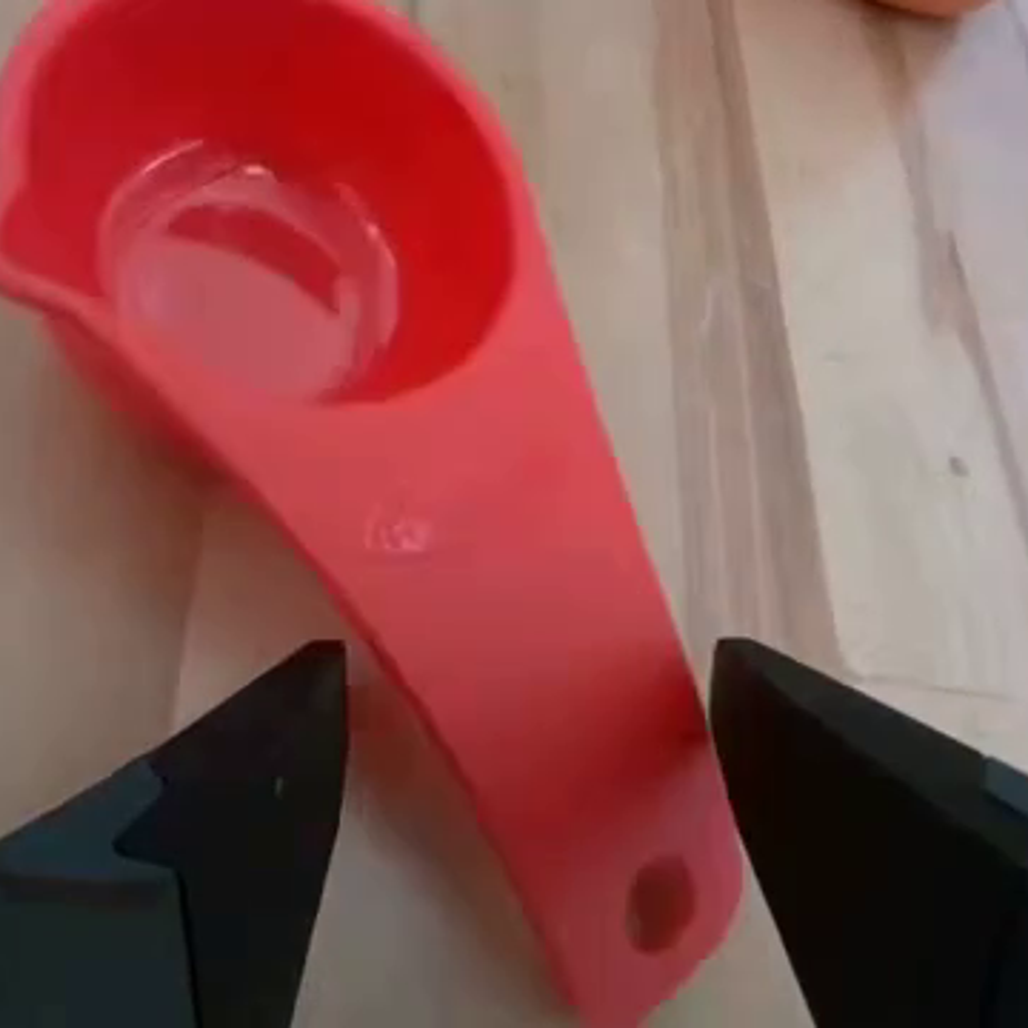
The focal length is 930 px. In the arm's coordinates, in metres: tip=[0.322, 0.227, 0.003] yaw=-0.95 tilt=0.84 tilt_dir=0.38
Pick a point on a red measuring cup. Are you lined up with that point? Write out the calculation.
Red measuring cup: at (266, 232)
Spot straight below the gripper: (523, 675)
Error right in the image ≈ -0.035 m
Error up in the image ≈ 0.057 m
Image right, in the arm's axes = (cos(yaw), sin(yaw)) = (cos(-0.95), sin(-0.95)) = (0.582, -0.813)
Image up, in the arm's axes = (-sin(yaw), cos(yaw)) = (0.813, 0.582)
Move = error right · image right + error up · image up = -0.035 · (0.582, -0.813) + 0.057 · (0.813, 0.582) = (0.026, 0.062) m
Target = tip + move = (0.322, 0.227) + (0.026, 0.062) = (0.348, 0.289) m
Length of the move = √(0.026² + 0.062²) = 0.067 m
Lined up (within 0.02 m)? 0.067 ≥ 0.02, so no
